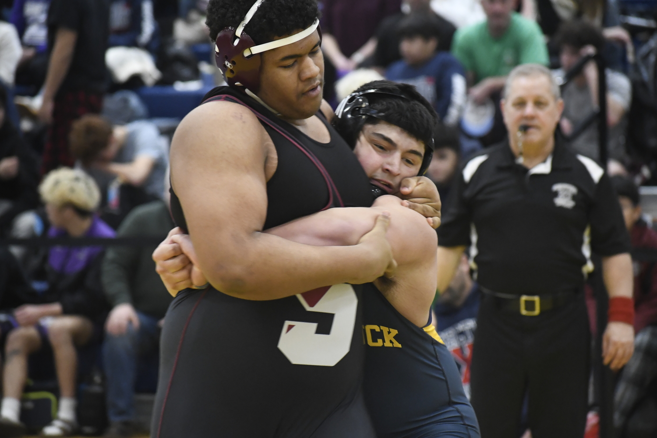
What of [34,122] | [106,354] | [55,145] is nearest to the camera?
[106,354]

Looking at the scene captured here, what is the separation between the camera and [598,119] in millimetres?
9328

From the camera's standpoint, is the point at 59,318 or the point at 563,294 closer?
the point at 563,294

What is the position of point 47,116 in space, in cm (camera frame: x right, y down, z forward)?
(-211, -77, 1172)

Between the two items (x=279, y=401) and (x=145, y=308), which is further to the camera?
(x=145, y=308)

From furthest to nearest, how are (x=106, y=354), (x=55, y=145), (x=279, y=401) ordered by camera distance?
(x=55, y=145), (x=106, y=354), (x=279, y=401)

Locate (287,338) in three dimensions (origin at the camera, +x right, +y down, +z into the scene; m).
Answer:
(-0.10, 0.29, 3.71)

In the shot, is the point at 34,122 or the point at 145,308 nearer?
the point at 145,308

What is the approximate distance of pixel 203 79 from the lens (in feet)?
55.4

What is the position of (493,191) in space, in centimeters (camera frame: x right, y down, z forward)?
(83, -14, 781)

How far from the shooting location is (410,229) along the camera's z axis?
4000 millimetres

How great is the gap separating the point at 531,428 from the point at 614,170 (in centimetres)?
417

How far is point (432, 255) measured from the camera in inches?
164

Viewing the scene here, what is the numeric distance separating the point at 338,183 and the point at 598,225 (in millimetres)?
3853

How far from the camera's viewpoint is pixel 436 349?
4.40m

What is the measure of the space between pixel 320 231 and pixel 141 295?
698 cm

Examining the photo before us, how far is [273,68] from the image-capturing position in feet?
12.5

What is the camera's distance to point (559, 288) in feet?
24.6

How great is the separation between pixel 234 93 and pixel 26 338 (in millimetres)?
6955

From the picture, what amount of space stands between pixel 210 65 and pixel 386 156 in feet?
45.9

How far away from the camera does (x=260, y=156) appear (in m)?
3.63

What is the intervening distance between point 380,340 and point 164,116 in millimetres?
11884

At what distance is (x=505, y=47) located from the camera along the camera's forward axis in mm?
13383
